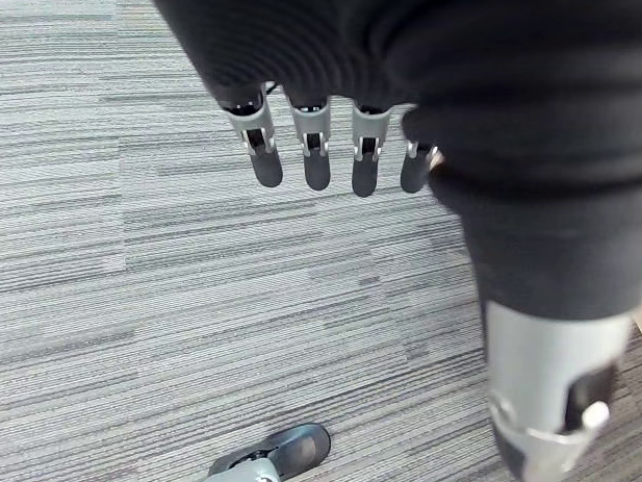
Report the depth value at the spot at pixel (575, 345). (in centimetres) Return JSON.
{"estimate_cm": 6.2}
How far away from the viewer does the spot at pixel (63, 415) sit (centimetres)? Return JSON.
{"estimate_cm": 43.8}
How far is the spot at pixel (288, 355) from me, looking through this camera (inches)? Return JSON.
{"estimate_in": 20.1}
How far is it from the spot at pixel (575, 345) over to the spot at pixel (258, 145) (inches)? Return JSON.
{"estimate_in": 5.2}
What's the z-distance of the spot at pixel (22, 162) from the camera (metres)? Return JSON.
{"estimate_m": 0.577}
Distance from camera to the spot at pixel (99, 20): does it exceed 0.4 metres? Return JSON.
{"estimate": true}
